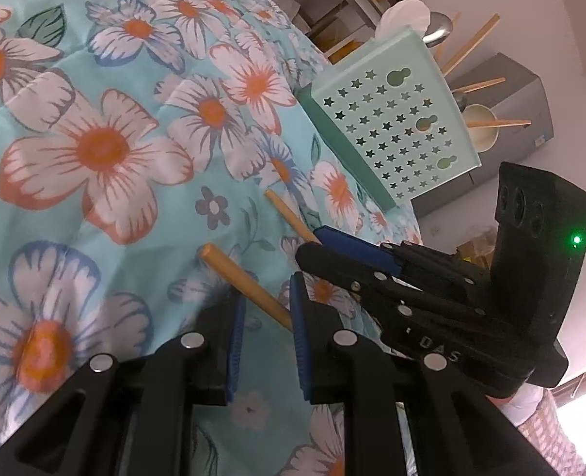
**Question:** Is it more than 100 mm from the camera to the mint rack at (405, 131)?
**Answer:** Yes

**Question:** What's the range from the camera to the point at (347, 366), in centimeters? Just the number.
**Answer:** 7.7

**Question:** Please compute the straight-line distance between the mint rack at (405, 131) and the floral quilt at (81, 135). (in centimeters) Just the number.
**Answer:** 28.6

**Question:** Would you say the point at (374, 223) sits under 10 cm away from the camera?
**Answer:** No

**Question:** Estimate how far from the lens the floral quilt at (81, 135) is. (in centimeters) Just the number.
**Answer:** 7.9

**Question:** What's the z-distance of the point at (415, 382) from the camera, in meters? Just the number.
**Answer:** 0.072

